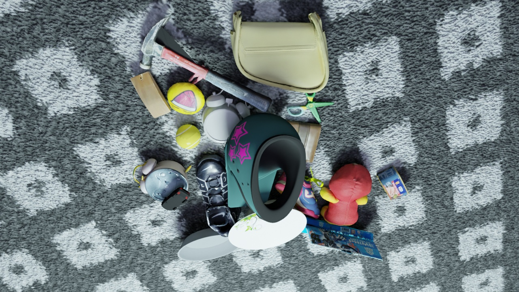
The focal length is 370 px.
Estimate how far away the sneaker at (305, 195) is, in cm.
108.7
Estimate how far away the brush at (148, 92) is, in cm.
92.6
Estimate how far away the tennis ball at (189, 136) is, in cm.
98.0
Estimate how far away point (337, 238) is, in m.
1.118
